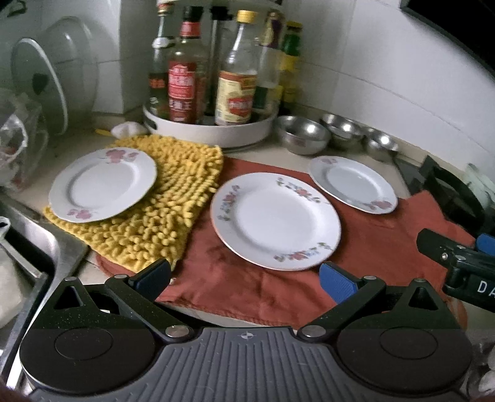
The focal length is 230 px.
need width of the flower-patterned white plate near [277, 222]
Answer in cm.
17.2 centimeters or so.
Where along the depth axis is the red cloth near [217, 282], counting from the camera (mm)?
Somewhere near 226 millimeters.
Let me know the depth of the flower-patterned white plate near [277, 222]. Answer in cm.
Around 30.2 centimeters.
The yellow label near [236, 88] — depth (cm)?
33.5 centimeters or so.
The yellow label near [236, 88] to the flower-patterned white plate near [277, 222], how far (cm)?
22.0 centimeters
